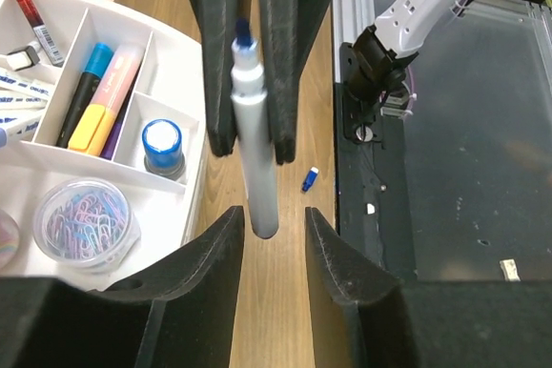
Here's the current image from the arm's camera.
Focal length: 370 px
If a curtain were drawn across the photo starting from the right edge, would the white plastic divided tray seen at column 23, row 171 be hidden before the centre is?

No.

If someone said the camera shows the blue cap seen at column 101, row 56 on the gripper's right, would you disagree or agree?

Disagree.

